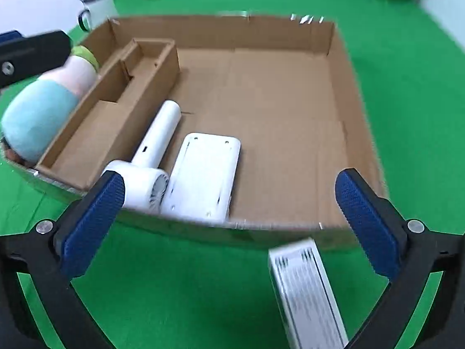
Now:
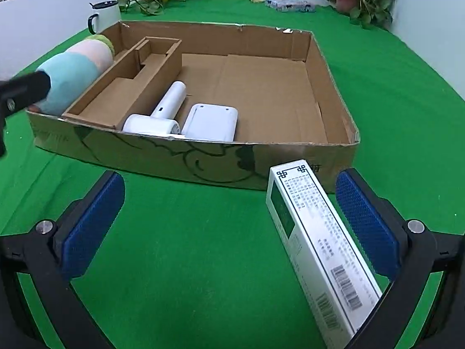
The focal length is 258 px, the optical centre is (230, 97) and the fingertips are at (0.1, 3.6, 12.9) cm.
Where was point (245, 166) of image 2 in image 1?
[241, 237]
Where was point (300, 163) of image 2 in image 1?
[306, 245]
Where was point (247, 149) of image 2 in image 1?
[240, 231]
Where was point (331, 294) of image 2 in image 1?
out of view
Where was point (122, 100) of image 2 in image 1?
[102, 136]
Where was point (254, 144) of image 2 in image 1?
[249, 229]
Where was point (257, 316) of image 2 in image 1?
out of view
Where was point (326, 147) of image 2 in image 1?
[336, 229]
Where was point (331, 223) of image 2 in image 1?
[330, 329]
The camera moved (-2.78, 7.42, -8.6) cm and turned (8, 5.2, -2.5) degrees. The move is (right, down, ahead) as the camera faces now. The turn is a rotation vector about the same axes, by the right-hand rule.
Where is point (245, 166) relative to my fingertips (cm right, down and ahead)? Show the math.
Same point in image 1: (241, 237)
Lens distortion: too large to triangulate
Depth ≈ 26.9 cm
Right of the camera ≈ 1.6 cm
Down from the camera ≈ 7.4 cm
From the fingertips = (right, down, depth) − fingertips = (1.6, 7.4, 26.9) − (0.1, 3.6, 12.9) = (1.5, 3.8, 14.0) cm
If I closed now, would that point be between the fingertips? no
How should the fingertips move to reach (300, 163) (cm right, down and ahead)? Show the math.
Same point in image 1: (306, 245)
Lens distortion: too large to triangulate
Depth ≈ 23.6 cm
Right of the camera ≈ 6.7 cm
Down from the camera ≈ 6.4 cm
From the fingertips = (right, down, depth) − fingertips = (6.7, 6.4, 23.6) − (0.1, 3.6, 12.9) = (6.6, 2.8, 10.7) cm
If I closed now, would that point be between the fingertips? no
